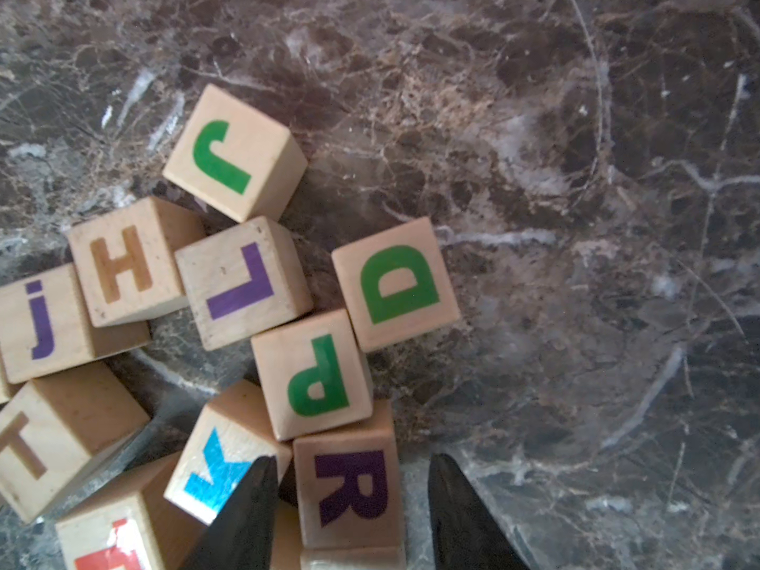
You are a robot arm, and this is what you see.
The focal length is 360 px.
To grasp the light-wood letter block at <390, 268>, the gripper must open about 2.9 centimeters.
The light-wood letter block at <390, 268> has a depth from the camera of 10.1 centimeters.
